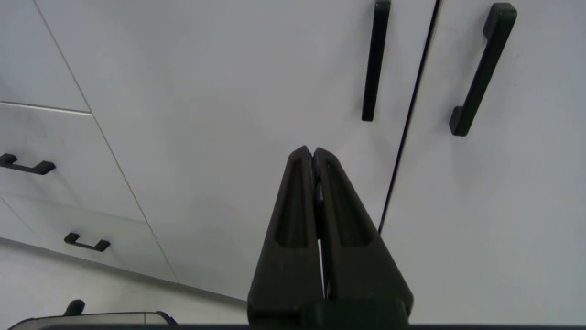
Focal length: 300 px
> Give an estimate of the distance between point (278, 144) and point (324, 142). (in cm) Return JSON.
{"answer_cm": 5.5}
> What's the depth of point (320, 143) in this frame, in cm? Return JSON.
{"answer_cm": 33.8}
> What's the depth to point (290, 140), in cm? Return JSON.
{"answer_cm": 34.6}
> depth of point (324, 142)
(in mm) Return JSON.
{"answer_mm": 336}
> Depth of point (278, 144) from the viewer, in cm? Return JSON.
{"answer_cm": 35.4}
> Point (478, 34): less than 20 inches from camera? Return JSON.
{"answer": true}
